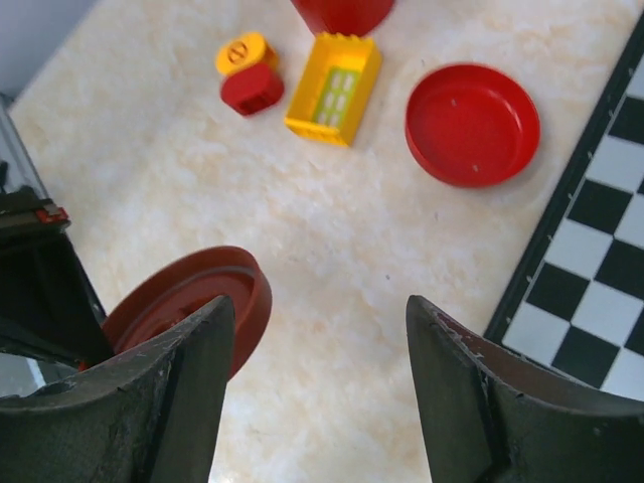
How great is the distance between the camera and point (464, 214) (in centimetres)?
37.8

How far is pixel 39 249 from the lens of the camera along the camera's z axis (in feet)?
0.775

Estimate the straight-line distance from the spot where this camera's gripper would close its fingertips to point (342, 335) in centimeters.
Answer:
26.3

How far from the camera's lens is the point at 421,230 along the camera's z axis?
1.282 feet

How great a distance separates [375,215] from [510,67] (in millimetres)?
178

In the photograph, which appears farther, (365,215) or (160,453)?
(365,215)

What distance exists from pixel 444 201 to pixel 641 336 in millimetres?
178

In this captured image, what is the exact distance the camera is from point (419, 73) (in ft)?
1.371

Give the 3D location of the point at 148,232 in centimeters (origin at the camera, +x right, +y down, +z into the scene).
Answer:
(-20.6, -1.0, 52.0)

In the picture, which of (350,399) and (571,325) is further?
(350,399)

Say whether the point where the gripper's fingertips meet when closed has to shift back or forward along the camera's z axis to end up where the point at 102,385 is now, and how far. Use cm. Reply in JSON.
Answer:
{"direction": "back", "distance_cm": 7.4}

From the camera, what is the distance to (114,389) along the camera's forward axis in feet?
0.234

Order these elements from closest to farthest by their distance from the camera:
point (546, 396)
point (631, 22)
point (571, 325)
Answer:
point (546, 396), point (571, 325), point (631, 22)

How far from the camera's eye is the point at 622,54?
1.090 ft

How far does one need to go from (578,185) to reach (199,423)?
0.329m

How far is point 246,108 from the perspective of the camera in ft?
1.555

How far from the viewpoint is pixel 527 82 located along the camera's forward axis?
0.376 metres

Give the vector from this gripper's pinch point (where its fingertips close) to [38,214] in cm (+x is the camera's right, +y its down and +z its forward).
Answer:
(-14.9, -3.6, 8.2)

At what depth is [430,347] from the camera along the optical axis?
0.378 ft

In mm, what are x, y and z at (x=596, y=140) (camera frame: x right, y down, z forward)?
(212, -78, 329)

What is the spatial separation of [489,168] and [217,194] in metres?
0.287

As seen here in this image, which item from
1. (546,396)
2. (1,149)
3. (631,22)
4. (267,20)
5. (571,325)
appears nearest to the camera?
(546,396)

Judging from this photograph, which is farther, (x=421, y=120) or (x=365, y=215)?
(x=365, y=215)

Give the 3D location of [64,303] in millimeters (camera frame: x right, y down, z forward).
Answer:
(-143, 34, 244)

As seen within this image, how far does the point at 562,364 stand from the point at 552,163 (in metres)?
0.162

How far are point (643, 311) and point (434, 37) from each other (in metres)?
0.299

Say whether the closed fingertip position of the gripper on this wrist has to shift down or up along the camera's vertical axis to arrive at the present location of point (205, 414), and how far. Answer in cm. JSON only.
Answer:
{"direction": "down", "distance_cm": 2.3}
